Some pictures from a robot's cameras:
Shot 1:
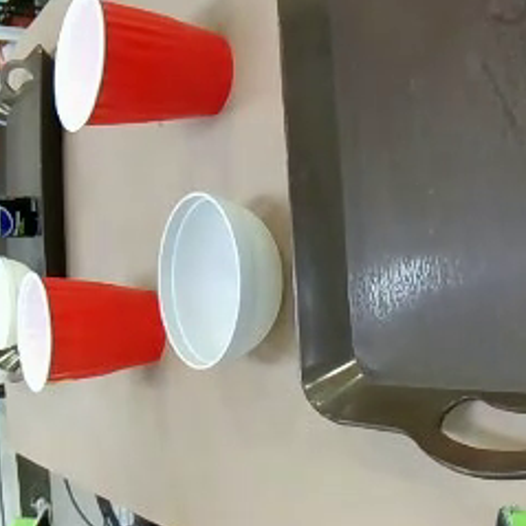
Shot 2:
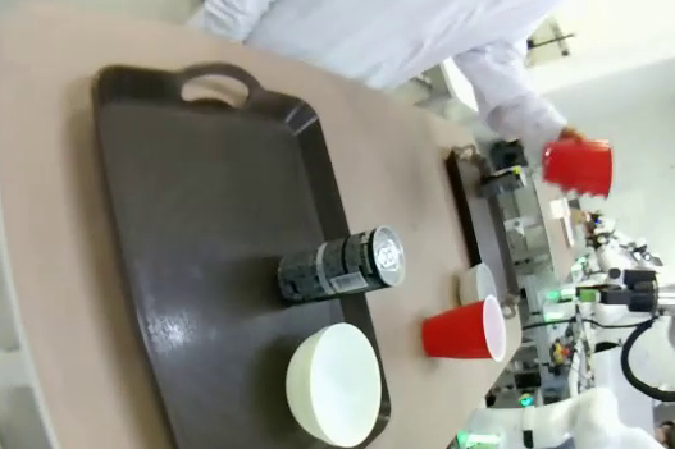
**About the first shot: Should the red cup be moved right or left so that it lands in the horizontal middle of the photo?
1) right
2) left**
1)

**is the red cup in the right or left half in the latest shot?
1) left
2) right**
2)

